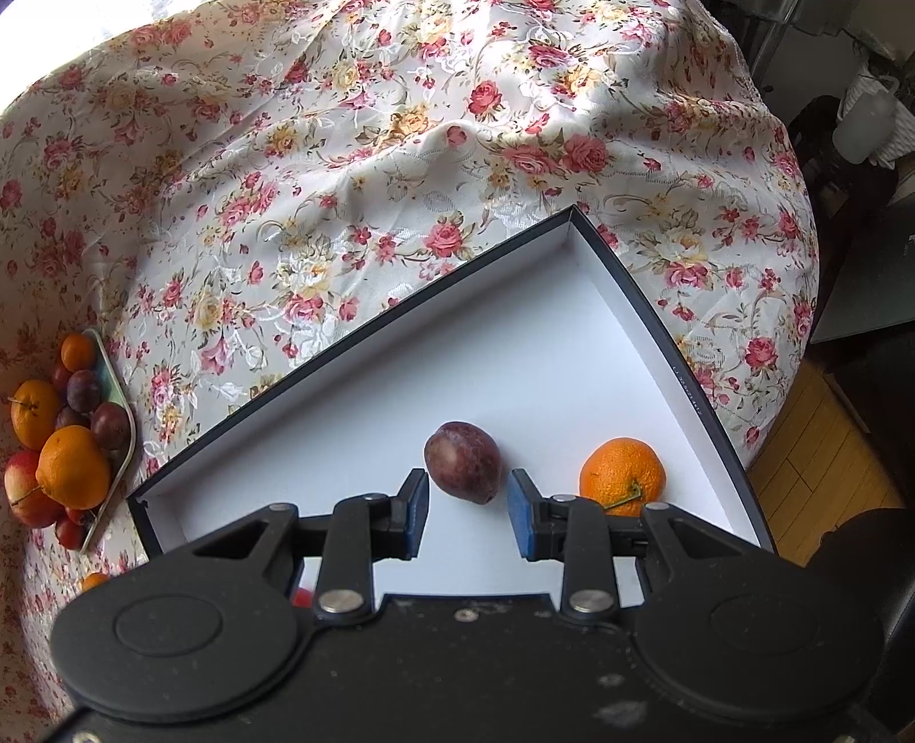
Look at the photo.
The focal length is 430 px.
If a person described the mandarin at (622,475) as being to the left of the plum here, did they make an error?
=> yes
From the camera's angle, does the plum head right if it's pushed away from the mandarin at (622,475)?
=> no
